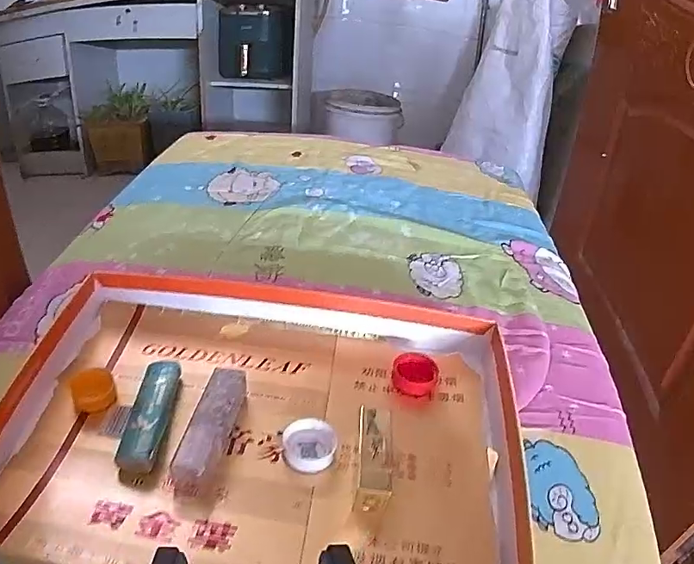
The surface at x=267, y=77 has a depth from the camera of 70.9 inches.
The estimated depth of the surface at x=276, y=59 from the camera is 69.5 inches.
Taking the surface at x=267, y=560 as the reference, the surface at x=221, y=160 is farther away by 17.5 inches.
